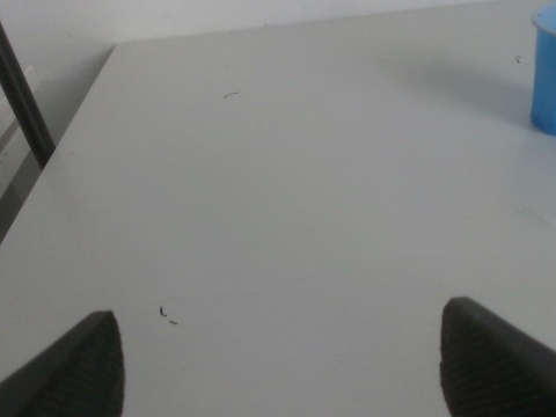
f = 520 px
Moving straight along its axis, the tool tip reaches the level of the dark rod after 33.3 cm.
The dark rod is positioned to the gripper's left.
